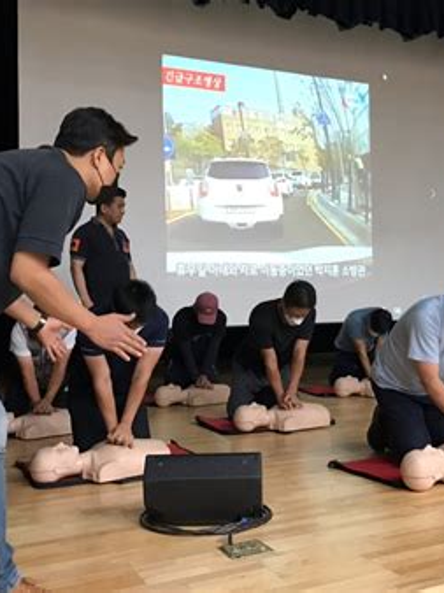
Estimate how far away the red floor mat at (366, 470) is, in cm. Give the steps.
Edge pixels: (328, 462), (404, 486)
Actual span ~ 30.8 cm
Span in pixels = sqrt((404 - 328)**2 + (486 - 462)**2) = 80 px
Focal length ~ 710 px
Distance = focal length * actual span / span in pixels = 710 * 30.8 / 80 = 273.4 cm
